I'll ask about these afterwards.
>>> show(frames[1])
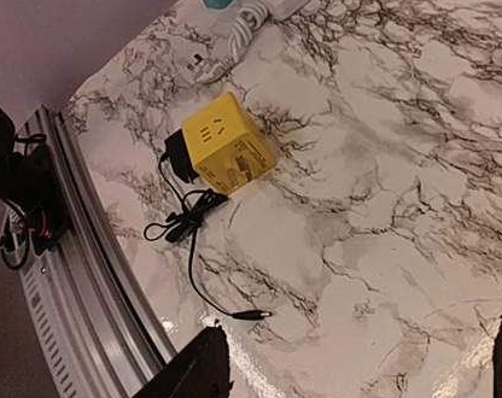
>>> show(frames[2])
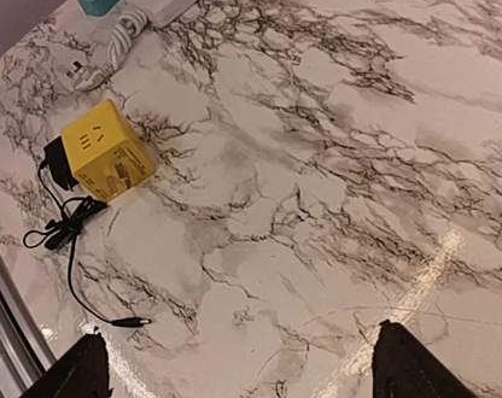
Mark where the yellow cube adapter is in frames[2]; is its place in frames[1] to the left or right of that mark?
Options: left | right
right

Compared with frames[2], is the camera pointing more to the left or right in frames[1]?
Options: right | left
left

